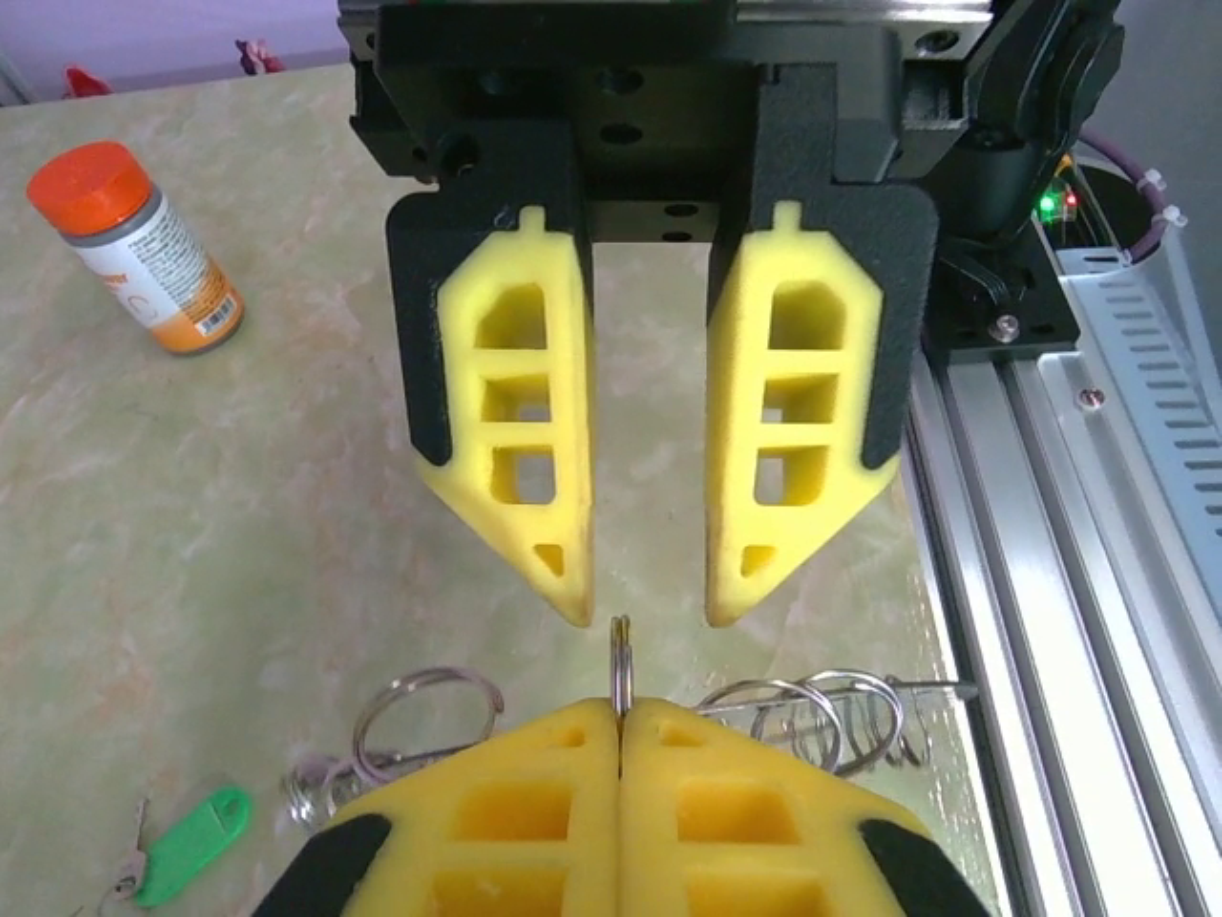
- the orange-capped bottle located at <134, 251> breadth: 5.2 cm
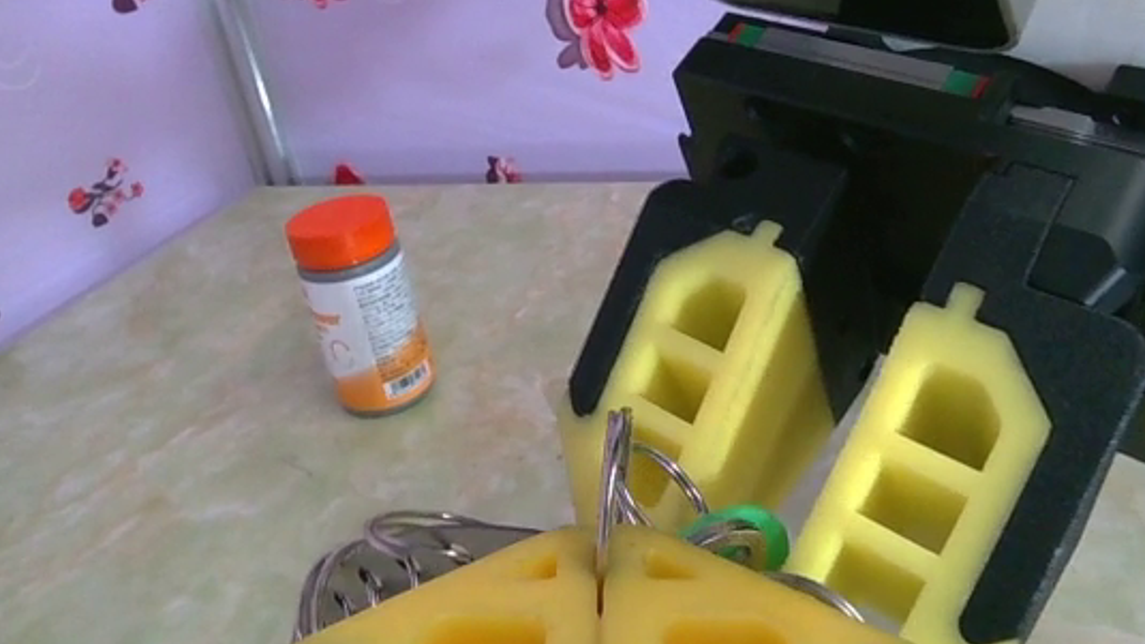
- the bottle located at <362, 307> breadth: 5.0 cm
